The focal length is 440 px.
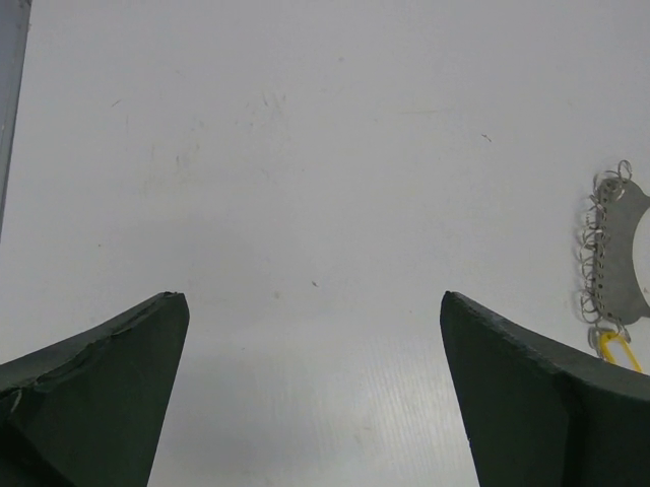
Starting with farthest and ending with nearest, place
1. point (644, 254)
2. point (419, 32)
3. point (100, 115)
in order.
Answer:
point (419, 32)
point (100, 115)
point (644, 254)

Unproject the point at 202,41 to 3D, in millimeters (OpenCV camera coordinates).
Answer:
(-139, -230, 497)

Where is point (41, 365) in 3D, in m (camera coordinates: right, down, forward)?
(-0.054, 0.023, 0.082)

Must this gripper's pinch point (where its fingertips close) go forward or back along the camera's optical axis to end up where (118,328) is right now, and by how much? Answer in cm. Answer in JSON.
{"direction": "back", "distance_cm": 4.5}

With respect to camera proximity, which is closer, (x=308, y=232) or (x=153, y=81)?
(x=308, y=232)

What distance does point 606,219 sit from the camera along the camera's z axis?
421 mm

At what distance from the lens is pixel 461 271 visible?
0.406 m

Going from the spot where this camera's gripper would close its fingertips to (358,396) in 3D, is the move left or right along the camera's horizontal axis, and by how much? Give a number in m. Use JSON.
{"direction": "right", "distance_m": 0.033}

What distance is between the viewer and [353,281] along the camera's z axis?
1.325 feet

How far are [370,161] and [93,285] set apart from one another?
29.0 cm

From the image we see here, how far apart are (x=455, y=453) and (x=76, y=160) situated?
0.453m

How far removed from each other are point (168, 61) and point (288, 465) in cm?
43.2

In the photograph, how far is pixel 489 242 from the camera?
41.4cm

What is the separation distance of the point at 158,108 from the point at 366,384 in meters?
0.352

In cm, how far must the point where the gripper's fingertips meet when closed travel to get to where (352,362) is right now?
24.8

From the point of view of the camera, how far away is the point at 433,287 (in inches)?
15.79

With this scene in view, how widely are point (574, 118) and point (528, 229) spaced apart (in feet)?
0.457

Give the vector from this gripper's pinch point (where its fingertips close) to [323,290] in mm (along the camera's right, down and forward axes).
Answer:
(3, 23, 252)

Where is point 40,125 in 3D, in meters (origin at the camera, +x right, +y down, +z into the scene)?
(-0.306, -0.127, 0.463)

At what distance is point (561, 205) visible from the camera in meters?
0.426

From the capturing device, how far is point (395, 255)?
0.412 metres

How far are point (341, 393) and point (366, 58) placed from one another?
13.82 inches

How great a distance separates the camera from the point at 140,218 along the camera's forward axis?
1.398ft

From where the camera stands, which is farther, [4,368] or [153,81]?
[153,81]

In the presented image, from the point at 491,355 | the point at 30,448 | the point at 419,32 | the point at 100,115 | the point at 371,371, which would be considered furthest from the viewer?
the point at 419,32

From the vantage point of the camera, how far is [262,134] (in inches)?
17.93

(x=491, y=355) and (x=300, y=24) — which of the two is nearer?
(x=491, y=355)
